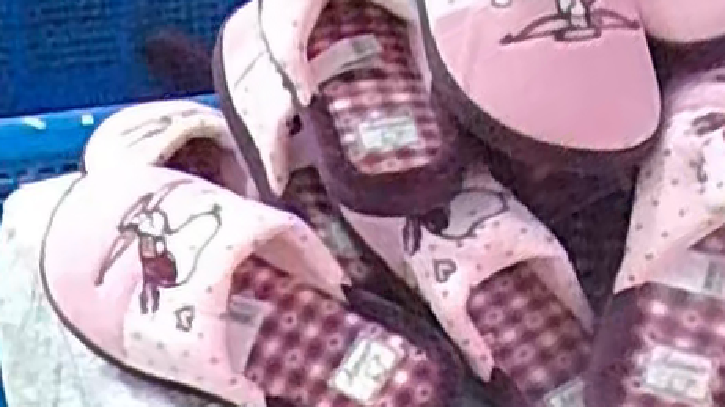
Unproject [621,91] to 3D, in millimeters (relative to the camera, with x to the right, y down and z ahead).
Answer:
(133, -57, 568)

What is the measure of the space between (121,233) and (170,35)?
120.1 cm

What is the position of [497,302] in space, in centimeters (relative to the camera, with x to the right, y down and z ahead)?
(7.3, 5.3, 59.4)

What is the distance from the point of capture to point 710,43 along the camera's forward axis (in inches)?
22.29

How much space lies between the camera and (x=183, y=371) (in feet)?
1.807

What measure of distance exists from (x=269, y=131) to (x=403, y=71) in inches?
3.63

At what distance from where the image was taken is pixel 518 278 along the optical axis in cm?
60.1

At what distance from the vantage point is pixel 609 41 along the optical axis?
54.5 centimetres

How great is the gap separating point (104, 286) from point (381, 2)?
0.220 metres

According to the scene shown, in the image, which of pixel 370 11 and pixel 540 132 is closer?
pixel 540 132

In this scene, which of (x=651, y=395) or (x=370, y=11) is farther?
(x=370, y=11)

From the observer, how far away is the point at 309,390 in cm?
55.0

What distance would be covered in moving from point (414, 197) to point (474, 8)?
0.099m

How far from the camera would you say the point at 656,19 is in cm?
56.6

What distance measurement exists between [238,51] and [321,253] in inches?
7.65

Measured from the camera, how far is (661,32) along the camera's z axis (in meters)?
0.566

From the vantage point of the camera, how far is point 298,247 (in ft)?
1.842

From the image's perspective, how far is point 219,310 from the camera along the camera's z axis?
53.6 centimetres

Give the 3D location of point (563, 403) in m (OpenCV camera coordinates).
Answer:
(0.102, 0.102, 0.562)

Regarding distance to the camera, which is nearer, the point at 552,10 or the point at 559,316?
the point at 552,10

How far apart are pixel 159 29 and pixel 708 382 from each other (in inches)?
53.00
